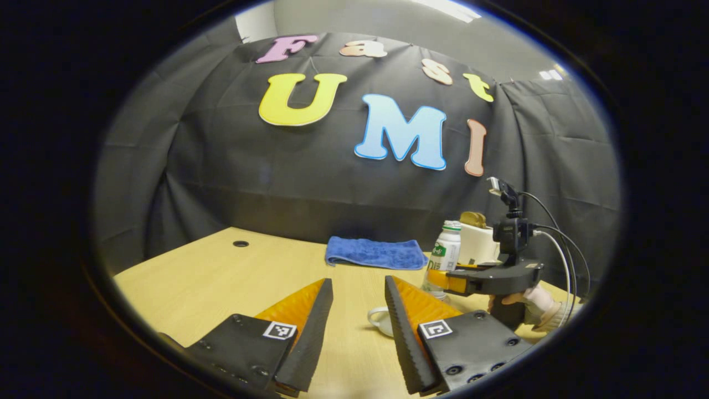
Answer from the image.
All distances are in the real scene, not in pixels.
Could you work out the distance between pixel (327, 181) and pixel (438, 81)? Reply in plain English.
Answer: A string stretched from pixel (327, 181) to pixel (438, 81) would measure 86.5 cm.
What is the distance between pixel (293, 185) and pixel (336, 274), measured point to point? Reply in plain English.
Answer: The vector from pixel (293, 185) to pixel (336, 274) has a length of 37.9 cm.
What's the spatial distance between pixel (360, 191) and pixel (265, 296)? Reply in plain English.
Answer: Straight-line distance, pixel (360, 191) to pixel (265, 296): 49.1 cm.
